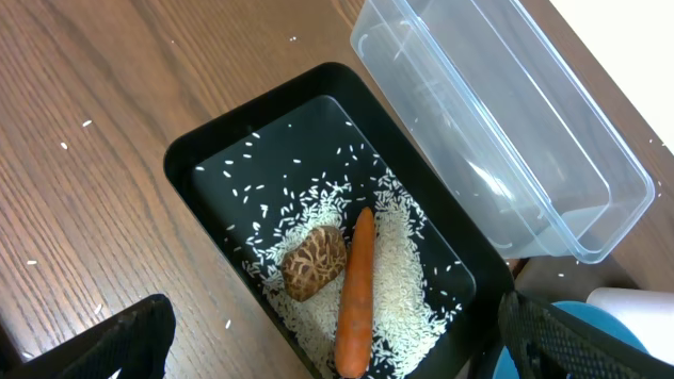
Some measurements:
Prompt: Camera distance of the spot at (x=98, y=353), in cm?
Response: 6.5

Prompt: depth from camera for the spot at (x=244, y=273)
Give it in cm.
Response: 27.7

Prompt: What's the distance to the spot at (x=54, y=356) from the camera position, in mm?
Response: 60

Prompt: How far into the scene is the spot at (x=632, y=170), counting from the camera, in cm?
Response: 31.2

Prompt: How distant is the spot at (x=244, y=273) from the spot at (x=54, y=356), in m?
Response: 0.222

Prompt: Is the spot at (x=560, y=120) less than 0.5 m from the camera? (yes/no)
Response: Yes.

